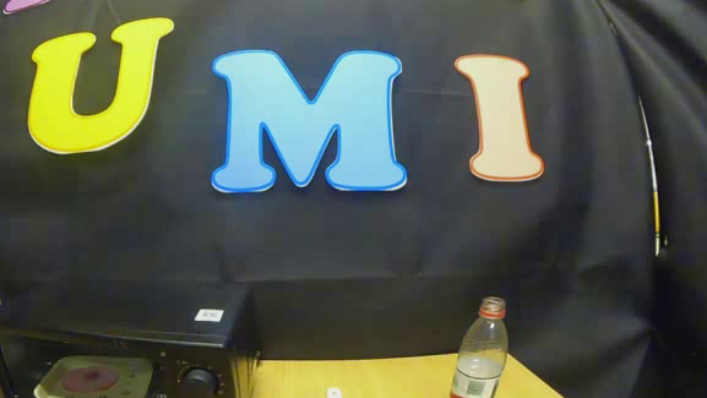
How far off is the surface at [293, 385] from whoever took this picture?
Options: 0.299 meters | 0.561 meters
0.561 meters
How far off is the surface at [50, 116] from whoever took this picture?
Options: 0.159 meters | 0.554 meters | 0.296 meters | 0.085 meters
0.554 meters
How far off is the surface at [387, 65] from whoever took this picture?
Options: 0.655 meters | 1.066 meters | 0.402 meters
0.655 meters
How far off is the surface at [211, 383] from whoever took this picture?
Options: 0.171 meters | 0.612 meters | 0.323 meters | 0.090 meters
0.323 meters
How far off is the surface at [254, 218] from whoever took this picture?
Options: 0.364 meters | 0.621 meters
0.621 meters
